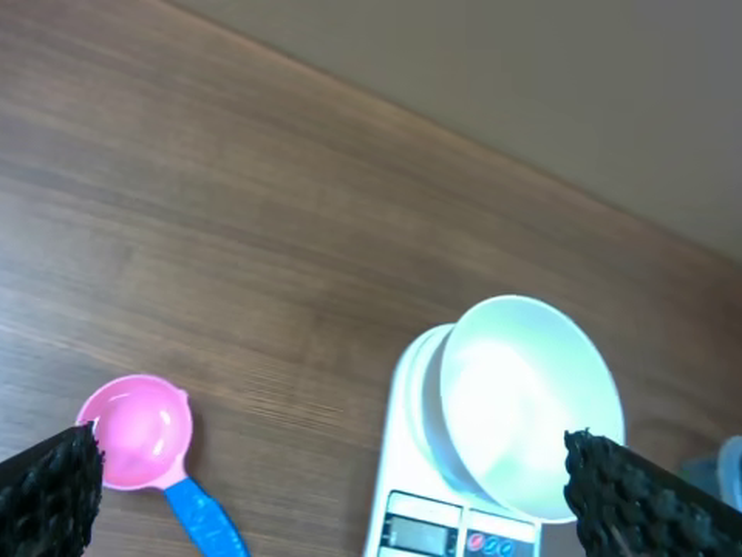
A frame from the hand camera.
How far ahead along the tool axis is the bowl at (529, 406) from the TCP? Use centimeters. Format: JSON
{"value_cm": 27.5}

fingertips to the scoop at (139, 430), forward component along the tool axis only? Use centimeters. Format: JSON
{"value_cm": 20.4}

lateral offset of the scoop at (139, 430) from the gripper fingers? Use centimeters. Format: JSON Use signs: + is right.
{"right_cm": -14.7}

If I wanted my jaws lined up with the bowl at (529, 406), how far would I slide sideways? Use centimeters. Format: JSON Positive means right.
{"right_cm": 16.2}

